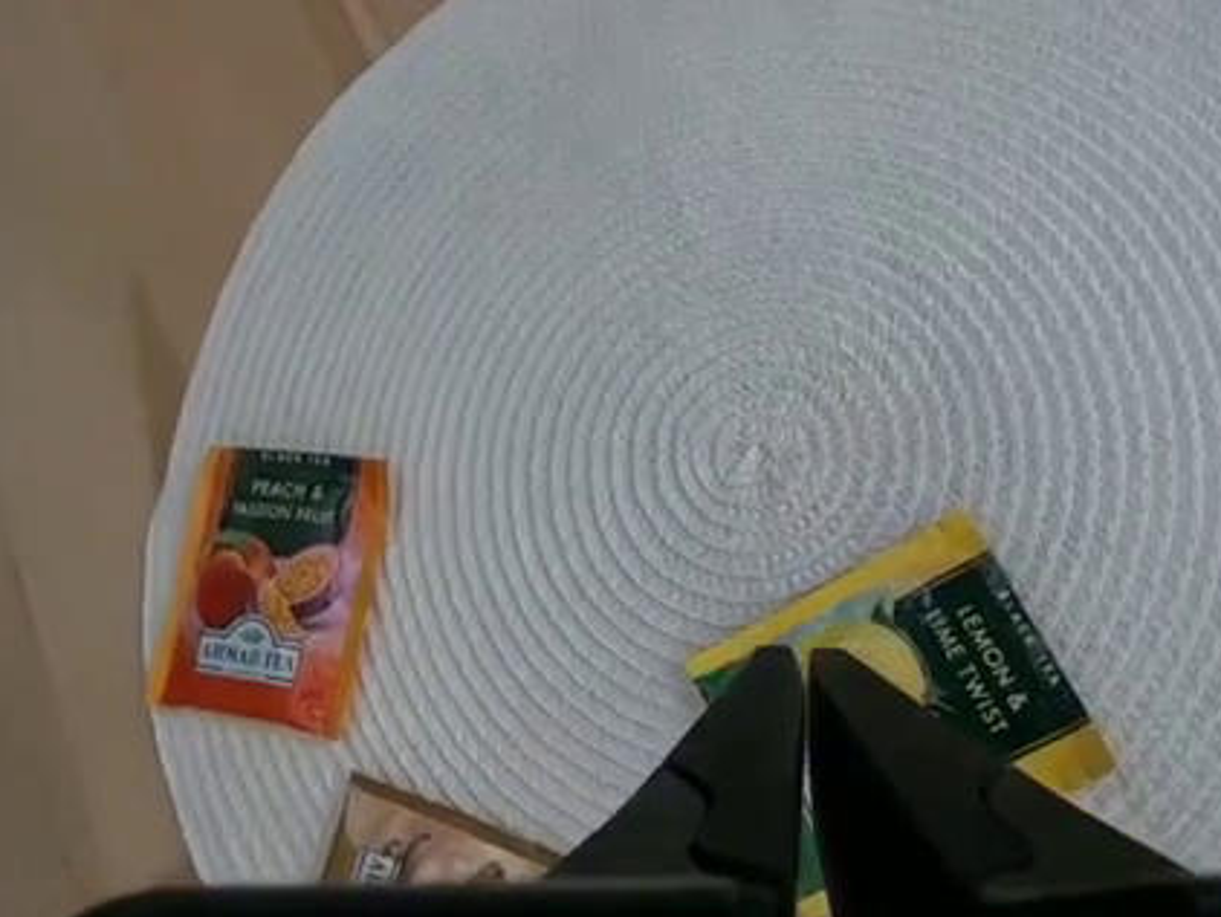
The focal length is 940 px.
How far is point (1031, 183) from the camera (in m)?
0.232
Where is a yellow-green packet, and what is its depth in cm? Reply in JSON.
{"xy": [924, 611], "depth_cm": 21.3}
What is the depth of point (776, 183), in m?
0.249
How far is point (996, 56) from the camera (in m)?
0.241
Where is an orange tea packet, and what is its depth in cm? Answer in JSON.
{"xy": [287, 519], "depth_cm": 26.2}
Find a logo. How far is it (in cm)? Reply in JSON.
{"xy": [241, 652], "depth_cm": 25.6}
